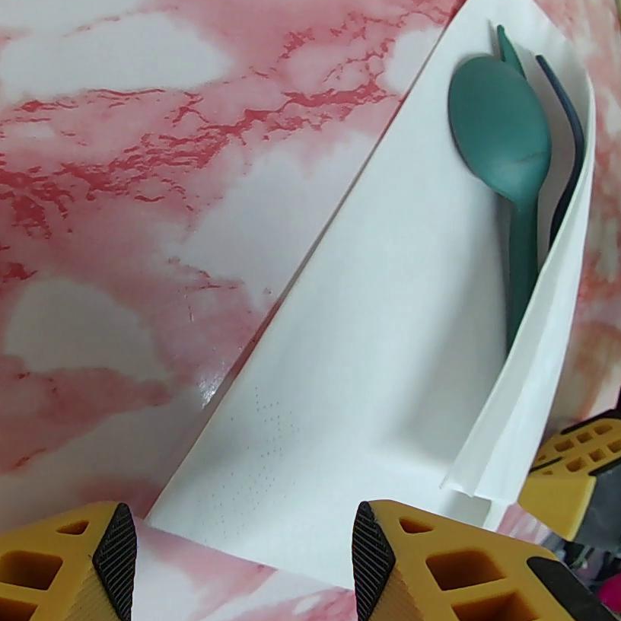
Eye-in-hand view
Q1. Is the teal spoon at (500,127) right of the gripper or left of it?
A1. right

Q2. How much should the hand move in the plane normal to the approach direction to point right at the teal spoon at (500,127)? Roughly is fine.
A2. 8 centimeters to the right and 6 centimeters up

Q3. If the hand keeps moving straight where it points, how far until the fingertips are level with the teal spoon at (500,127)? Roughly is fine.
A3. 7 centimeters

